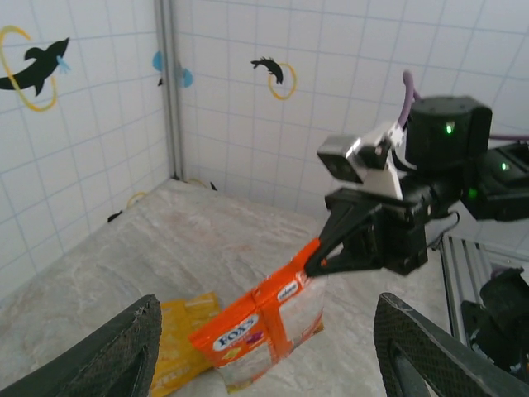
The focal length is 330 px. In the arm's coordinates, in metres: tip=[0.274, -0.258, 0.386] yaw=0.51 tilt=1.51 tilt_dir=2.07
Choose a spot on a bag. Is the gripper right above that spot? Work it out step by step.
Bag: pixel (276, 316)
Going straight down, the gripper lands: below the picture
Gap right in the picture: about 0.019 m
Gap up in the picture: about 0.124 m
Picture right, in the arm's axes = (cos(yaw), sin(yaw)) = (cos(0.51), sin(0.51)) = (0.873, 0.488)
Picture up, in the arm's axes = (-sin(yaw), cos(yaw)) = (-0.488, 0.873)
Move = gap right * picture right + gap up * picture up = 0.019 * (0.873, 0.488) + 0.124 * (-0.488, 0.873) = (-0.044, 0.118) m
Target = tip + move = (0.274, -0.258) + (-0.044, 0.118) = (0.230, -0.140) m
Length of the move = sqrt((-0.044)^2 + 0.118^2) = 0.126 m
Lined up (within 0.02 m)? 0.126 >= 0.02, so no
